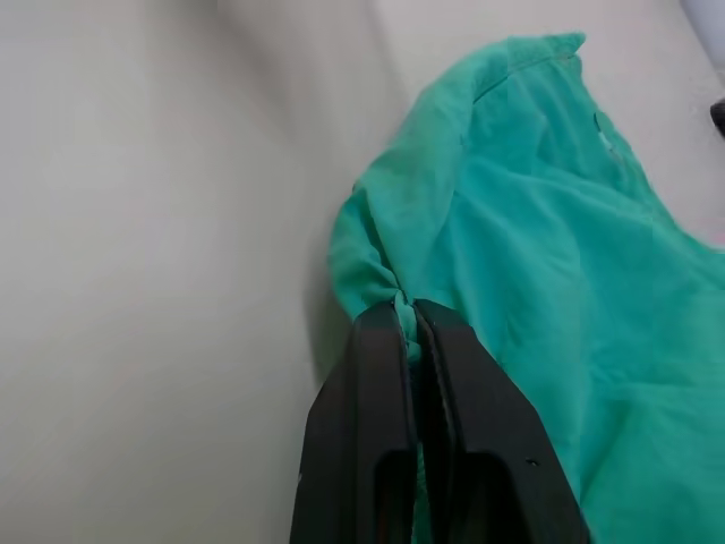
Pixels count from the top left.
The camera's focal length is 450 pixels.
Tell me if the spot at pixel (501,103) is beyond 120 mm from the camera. yes
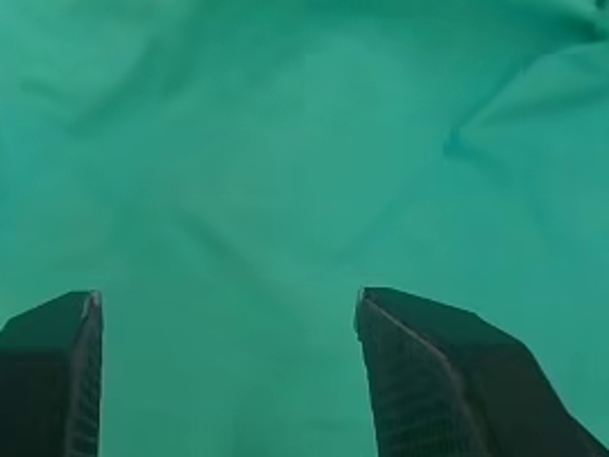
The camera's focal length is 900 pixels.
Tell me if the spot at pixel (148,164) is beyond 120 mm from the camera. yes
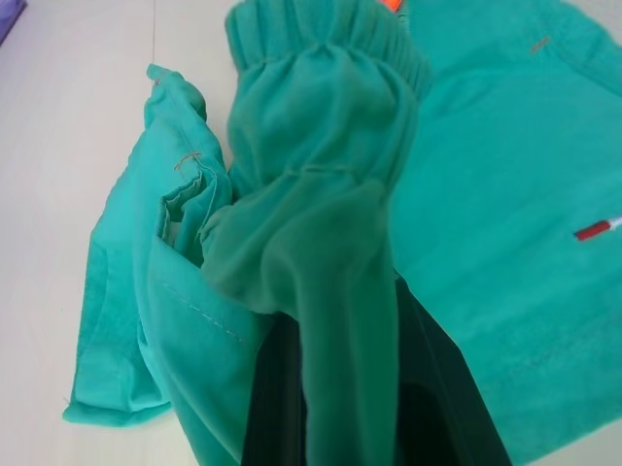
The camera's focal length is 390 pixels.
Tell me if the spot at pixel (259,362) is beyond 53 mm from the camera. yes
